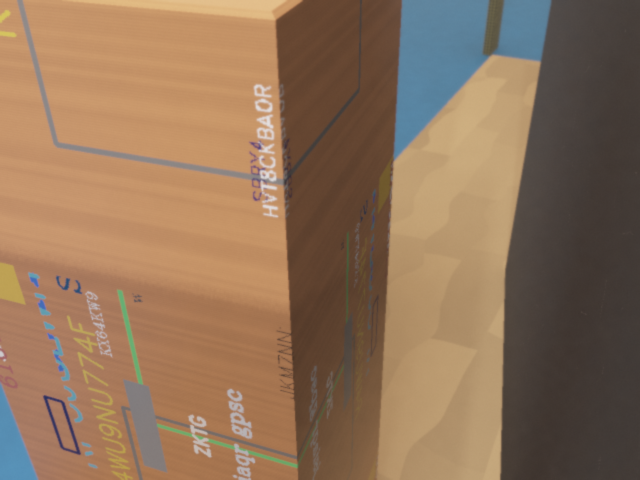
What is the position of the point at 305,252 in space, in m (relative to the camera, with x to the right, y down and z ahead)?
(-0.002, 0.002, 0.110)

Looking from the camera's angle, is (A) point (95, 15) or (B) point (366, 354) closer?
(A) point (95, 15)

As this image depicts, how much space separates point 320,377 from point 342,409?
28mm

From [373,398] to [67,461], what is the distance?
8.2 cm

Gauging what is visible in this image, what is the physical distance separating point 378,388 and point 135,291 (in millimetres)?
101

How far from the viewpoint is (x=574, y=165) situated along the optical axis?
16.1 cm

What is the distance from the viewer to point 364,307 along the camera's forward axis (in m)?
0.160

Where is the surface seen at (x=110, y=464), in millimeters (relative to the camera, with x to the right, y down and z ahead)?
(-47, 50, 152)

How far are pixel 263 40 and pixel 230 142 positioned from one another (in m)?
0.016

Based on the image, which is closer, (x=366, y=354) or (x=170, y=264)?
(x=170, y=264)

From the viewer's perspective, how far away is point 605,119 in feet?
0.426

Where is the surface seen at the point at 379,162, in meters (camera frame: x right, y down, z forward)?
(0.013, -0.017, 0.148)

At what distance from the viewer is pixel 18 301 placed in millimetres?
131

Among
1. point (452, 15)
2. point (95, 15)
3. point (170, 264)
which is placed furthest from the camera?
point (452, 15)

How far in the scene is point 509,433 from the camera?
9.14 inches

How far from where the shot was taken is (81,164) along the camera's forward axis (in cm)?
10.6

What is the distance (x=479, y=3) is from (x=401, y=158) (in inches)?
153.65

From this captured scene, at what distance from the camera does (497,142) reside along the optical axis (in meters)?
0.472

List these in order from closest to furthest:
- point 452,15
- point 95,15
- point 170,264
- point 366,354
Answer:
point 95,15, point 170,264, point 366,354, point 452,15

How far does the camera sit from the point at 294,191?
99 millimetres

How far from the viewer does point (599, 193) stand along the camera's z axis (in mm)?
127

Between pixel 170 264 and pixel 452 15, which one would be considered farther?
pixel 452 15

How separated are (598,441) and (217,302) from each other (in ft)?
0.208
